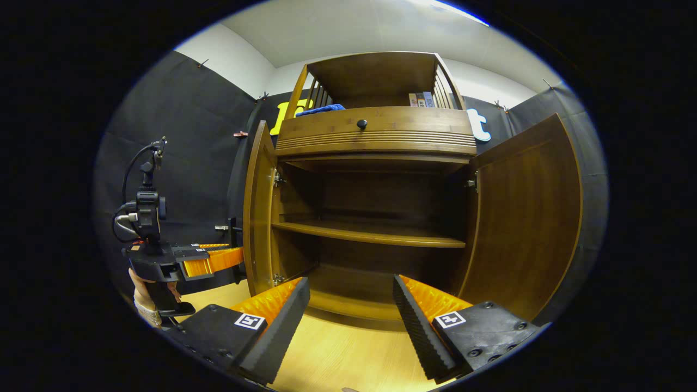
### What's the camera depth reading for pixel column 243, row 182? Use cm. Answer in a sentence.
I'd estimate 101.3 cm.

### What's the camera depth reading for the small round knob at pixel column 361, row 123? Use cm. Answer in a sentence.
I'd estimate 40.3 cm.

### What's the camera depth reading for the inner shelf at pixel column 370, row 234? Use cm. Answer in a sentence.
I'd estimate 44.5 cm.

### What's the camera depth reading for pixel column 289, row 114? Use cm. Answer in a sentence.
I'd estimate 54.4 cm.

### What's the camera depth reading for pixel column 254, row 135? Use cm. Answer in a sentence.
I'd estimate 105.9 cm.

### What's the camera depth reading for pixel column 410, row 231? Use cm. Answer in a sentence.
I'd estimate 54.0 cm.

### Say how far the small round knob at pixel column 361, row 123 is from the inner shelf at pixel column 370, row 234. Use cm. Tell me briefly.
approx 32.4 cm

